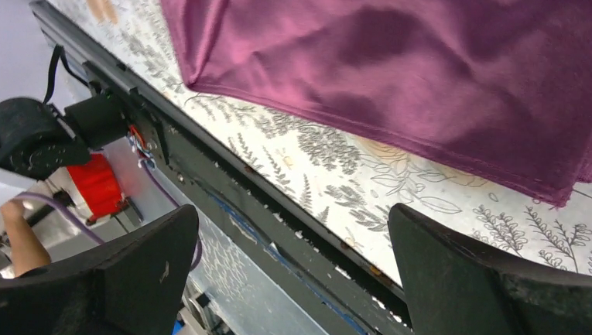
Range to the spot at pixel (513, 308), in inches?

2.5 inches from the camera.

Is the spot at pixel (85, 261) or is the spot at pixel (438, 28) the farther one from the camera?

That would be the spot at pixel (438, 28).

Identify whichever of the spot at pixel (83, 111) and the spot at pixel (70, 313) lies farther from the camera.

The spot at pixel (83, 111).

From where this photo was taken, how far away is the spot at pixel (114, 313), in inches?

Somewhere near 3.2 inches.

Camera-to-spot at pixel (172, 14) range, in inches?

Its depth is about 8.7 inches.

Kindly provide the distance between the spot at pixel (513, 308) and the spot at pixel (85, 261). [inches]

Best guess: 3.8 inches.

